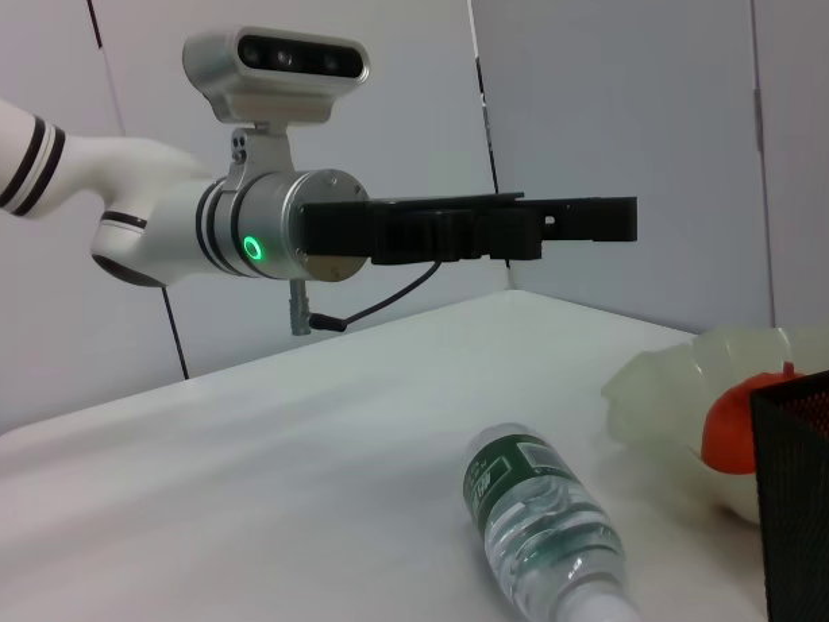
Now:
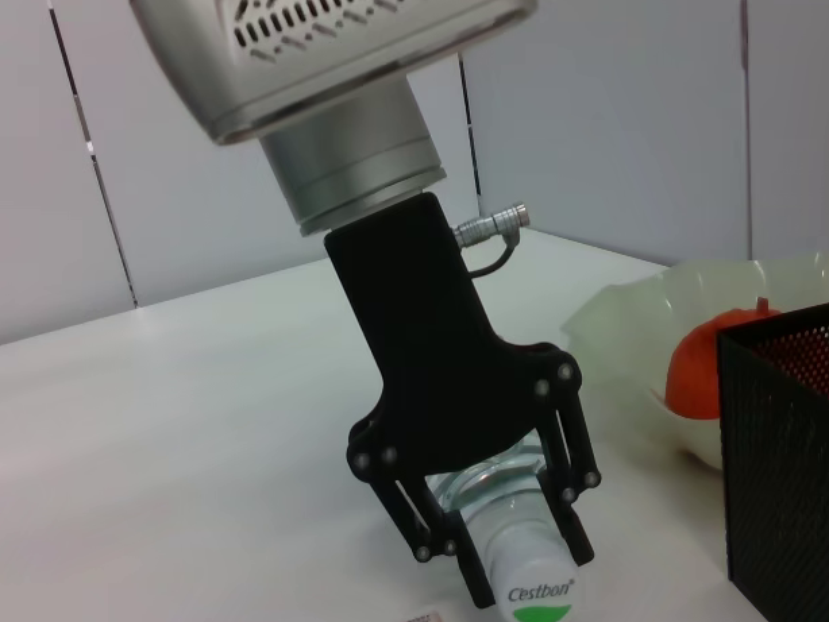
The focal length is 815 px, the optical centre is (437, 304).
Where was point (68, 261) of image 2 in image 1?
[124, 334]
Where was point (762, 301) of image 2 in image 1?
[787, 365]
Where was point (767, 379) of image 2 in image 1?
[797, 434]
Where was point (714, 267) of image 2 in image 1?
[740, 334]
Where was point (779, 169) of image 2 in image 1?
[797, 241]
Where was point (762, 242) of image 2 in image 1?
[783, 309]
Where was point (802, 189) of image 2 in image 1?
[819, 260]
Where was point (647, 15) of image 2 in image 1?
[666, 102]
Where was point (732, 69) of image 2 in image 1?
[748, 151]
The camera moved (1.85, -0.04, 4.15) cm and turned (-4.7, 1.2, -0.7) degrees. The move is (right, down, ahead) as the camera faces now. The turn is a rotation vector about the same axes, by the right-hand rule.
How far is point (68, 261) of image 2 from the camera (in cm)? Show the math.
In image 1: (124, 334)
Lens distortion: small
With the camera's turn undone = (124, 334) rotated by (4.7, -1.2, 0.7) degrees = (104, 263)
Shift in x = 104 - 68 = 36 px
Pixels from centre = 104 - 437 = -333 px
Depth = (focal length * move right - pixels from centre * move ahead) / shift = (815 * 1.85 - (-333) * 4.15) / 36 = (1507.75 - (-1381.95)) / 36 = 2889.7 / 36 = 80.3 cm
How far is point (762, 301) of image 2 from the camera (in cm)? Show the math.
In image 1: (787, 365)
Lens distortion: small
With the camera's turn undone = (787, 365) rotated by (4.7, -1.2, 0.7) degrees = (766, 302)
Shift in x = 766 - 762 = 4 px, too small to triangulate
Estimated depth ~ 40.0 cm
